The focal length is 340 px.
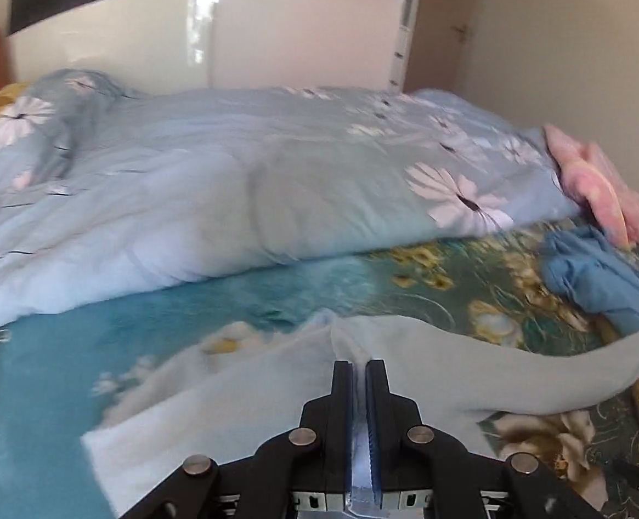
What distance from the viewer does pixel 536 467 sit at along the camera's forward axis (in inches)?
2.12

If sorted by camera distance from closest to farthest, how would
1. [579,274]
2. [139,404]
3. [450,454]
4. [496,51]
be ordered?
[450,454] < [139,404] < [579,274] < [496,51]

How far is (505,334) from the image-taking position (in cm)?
37.0

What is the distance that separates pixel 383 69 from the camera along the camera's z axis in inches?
64.93

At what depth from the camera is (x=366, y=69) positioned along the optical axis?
162.2cm

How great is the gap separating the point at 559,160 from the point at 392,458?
93.2 cm

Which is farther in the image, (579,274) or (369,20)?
(369,20)

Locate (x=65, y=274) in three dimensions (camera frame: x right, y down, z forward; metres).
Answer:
(-0.344, 0.013, 0.359)

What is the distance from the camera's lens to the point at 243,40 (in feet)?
4.336

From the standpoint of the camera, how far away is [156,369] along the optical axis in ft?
1.056

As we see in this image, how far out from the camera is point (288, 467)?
0.213 feet

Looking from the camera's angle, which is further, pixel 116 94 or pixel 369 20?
pixel 369 20

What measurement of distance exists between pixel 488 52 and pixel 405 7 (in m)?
1.260

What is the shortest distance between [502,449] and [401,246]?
32.5 cm

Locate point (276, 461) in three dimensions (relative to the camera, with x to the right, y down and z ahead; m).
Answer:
(-0.011, 0.046, 0.067)

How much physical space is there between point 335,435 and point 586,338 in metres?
0.473

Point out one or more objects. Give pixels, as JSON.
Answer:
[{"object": "pale blue shirt", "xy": [256, 389]}]

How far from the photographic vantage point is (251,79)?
4.804 ft
